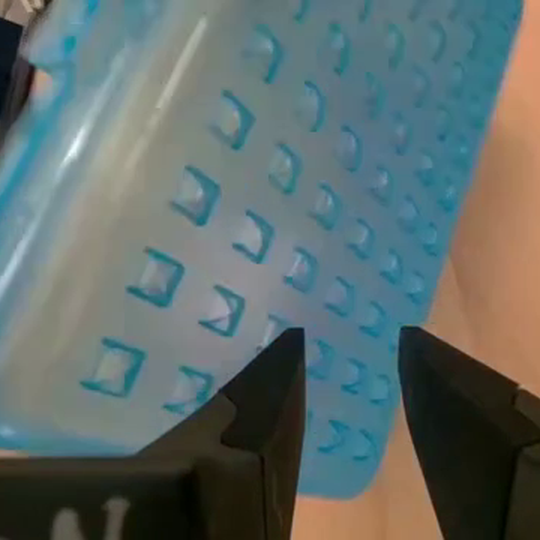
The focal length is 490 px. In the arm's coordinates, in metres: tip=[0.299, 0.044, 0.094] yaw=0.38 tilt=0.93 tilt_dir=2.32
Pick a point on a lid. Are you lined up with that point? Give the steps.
Lid: at (257, 195)
Where the gripper would land if lowered vertically: (450, 428)
Gap right in the picture ≈ -0.016 m
Gap up in the picture ≈ 0.035 m
Picture right, in the arm's axes = (cos(yaw), sin(yaw)) = (cos(0.38), sin(0.38)) = (0.929, 0.371)
Picture up, in the arm's axes = (-sin(yaw), cos(yaw)) = (-0.371, 0.929)
Move = gap right · picture right + gap up · picture up = -0.016 · (0.929, 0.371) + 0.035 · (-0.371, 0.929) = (-0.028, 0.027) m
Target = tip + move = (0.299, 0.044) + (-0.028, 0.027) = (0.271, 0.071) m
Length of the move = √((-0.028)² + 0.027²) = 0.039 m
Lined up (within 0.02 m)? 0.039 ≥ 0.02, so no
